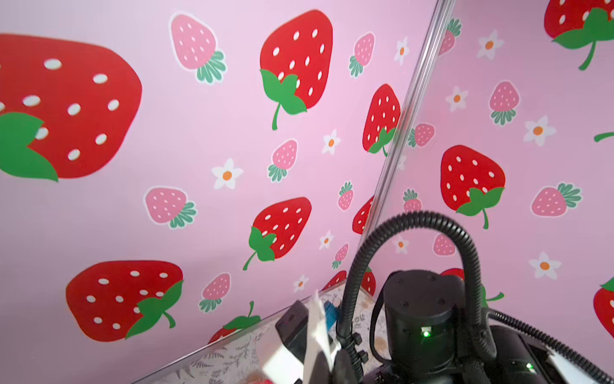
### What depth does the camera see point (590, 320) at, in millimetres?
573mm

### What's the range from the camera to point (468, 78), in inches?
28.6in

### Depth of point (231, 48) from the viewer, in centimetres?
48.7cm

